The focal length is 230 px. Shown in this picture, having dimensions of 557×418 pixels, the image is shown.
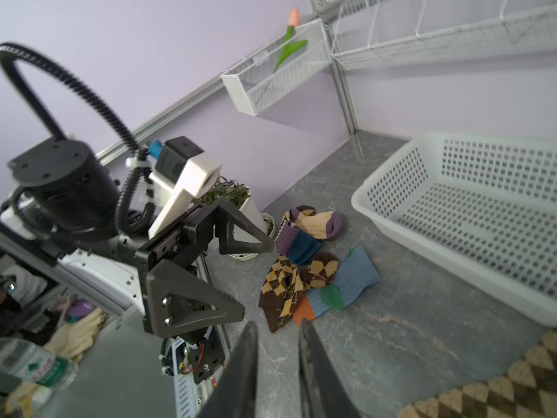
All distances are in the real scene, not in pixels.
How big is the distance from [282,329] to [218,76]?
60.8cm

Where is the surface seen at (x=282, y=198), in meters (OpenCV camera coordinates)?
(0.014, -0.036, 0.791)

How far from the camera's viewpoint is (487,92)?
0.49 m

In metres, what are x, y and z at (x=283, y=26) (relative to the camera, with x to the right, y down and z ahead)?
(0.014, -0.505, 0.682)

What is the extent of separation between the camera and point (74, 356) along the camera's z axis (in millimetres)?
682

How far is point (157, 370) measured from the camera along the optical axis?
1.774 feet

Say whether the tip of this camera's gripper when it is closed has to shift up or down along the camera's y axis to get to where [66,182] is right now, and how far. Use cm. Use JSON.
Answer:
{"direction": "up", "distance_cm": 6.8}

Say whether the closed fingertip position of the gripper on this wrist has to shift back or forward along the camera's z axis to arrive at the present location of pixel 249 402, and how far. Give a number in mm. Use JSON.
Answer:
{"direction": "back", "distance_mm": 24}

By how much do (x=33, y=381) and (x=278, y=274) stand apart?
66.6 cm

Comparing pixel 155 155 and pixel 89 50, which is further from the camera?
pixel 89 50

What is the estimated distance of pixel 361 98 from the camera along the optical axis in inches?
31.31

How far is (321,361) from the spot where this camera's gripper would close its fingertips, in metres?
0.03

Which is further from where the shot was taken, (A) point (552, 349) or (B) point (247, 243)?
(A) point (552, 349)

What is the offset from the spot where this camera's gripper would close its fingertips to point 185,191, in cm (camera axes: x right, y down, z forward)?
(-7.1, -6.1, 8.1)

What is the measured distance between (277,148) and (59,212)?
670mm

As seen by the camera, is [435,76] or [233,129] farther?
[233,129]

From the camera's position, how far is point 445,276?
40.5 cm

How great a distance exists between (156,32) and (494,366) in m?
0.86

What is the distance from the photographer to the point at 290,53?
0.65 m

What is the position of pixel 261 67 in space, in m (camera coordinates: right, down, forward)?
(-0.049, -0.375, 0.657)

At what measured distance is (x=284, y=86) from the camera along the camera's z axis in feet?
1.95

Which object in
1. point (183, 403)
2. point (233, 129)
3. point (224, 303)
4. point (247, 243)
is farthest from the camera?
point (233, 129)

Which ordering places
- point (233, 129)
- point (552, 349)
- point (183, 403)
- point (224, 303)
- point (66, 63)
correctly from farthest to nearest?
point (233, 129) > point (66, 63) > point (183, 403) > point (552, 349) > point (224, 303)

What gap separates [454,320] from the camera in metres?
0.36

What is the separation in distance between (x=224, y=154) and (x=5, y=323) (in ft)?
3.69

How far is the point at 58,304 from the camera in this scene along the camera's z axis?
0.95 meters

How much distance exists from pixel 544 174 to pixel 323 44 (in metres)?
0.53
